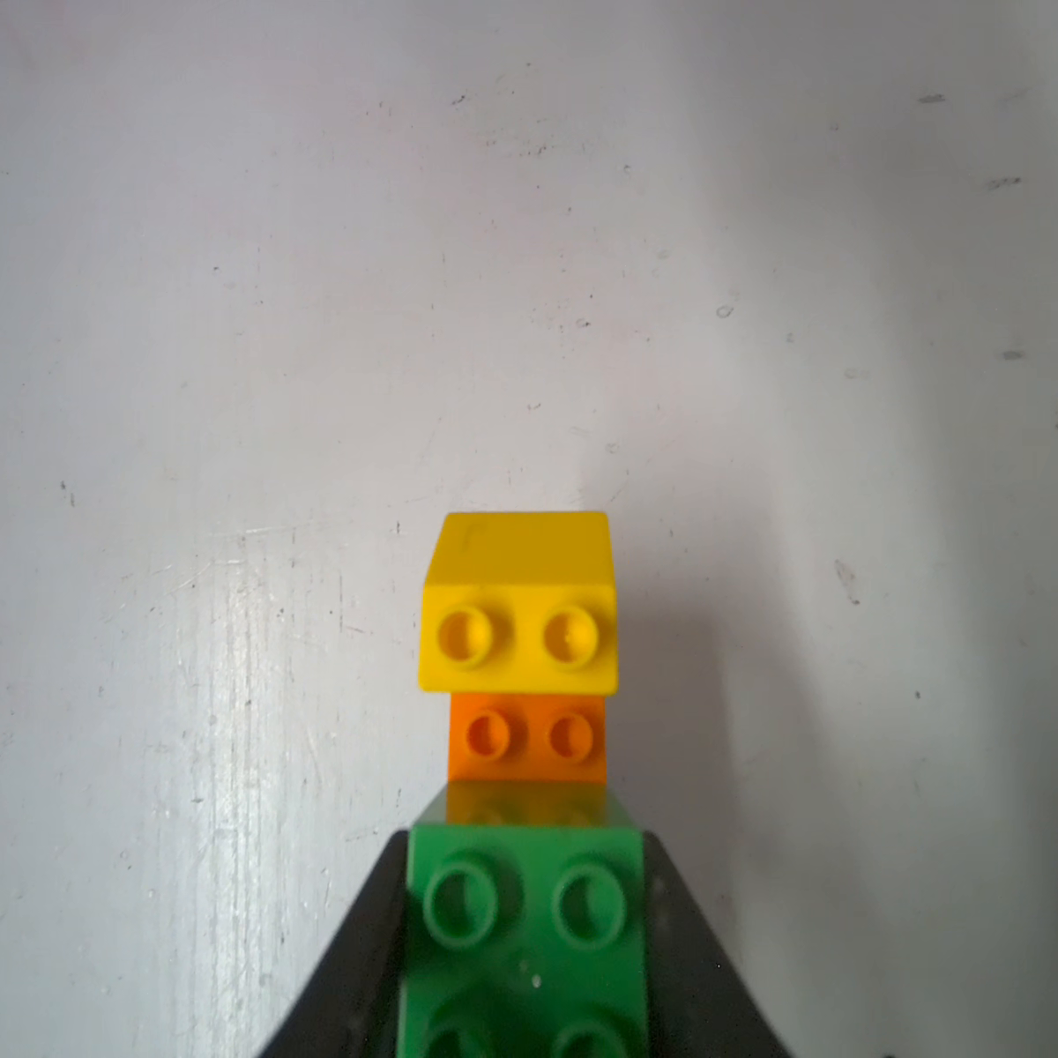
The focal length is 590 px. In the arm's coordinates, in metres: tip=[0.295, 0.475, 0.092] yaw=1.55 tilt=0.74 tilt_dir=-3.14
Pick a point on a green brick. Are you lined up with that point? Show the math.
Green brick: at (525, 923)
Going straight down, the gripper lands at: (520, 862)
Error right in the image ≈ 0.001 m
Error up in the image ≈ -0.003 m
Image right, in the arm's axes = (cos(yaw), sin(yaw)) = (cos(1.55), sin(1.55)) = (0.021, 1.000)
Image up, in the arm's axes = (-sin(yaw), cos(yaw)) = (-1.000, 0.021)
Move = error right × image right + error up × image up = 0.001 × (0.021, 1.000) + (-0.003) × (-1.000, 0.021) = (0.003, 0.001) m
Target = tip + move = (0.295, 0.475) + (0.003, 0.001) = (0.298, 0.476) m
Length of the move = √(0.003² + 0.001²) = 0.003 m
Lined up (within 0.02 m)? 0.003 < 0.02, so yes
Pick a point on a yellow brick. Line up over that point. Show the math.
Yellow brick: at (517, 597)
Going straight down, the gripper lands at: (520, 862)
Error right in the image ≈ -0.001 m
Error up in the image ≈ 0.038 m
Image right, in the arm's axes = (cos(yaw), sin(yaw)) = (cos(1.55), sin(1.55)) = (0.021, 1.000)
Image up, in the arm's axes = (-sin(yaw), cos(yaw)) = (-1.000, 0.021)
Move = error right × image right + error up × image up = -0.001 × (0.021, 1.000) + 0.038 × (-1.000, 0.021) = (-0.038, 0.000) m
Target = tip + move = (0.295, 0.475) + (-0.038, 0.000) = (0.257, 0.475) m
Length of the move = √((-0.038)² + 0.000²) = 0.038 m
Lined up before the move (within 0.02 m)? 0.038 ≥ 0.02, so no
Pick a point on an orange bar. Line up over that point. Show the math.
Orange bar: at (530, 738)
Going straight down, the gripper lands at: (520, 862)
Error right in the image ≈ 0.002 m
Error up in the image ≈ 0.018 m
Image right, in the arm's axes = (cos(yaw), sin(yaw)) = (cos(1.55), sin(1.55)) = (0.021, 1.000)
Image up, in the arm's axes = (-sin(yaw), cos(yaw)) = (-1.000, 0.021)
Move = error right × image right + error up × image up = 0.002 × (0.021, 1.000) + 0.018 × (-1.000, 0.021) = (-0.018, 0.002) m
Target = tip + move = (0.295, 0.475) + (-0.018, 0.002) = (0.277, 0.477) m
Length of the move = √((-0.018)² + 0.002²) = 0.018 m
Lined up before the move (within 0.02 m)? 0.018 < 0.02, so yes
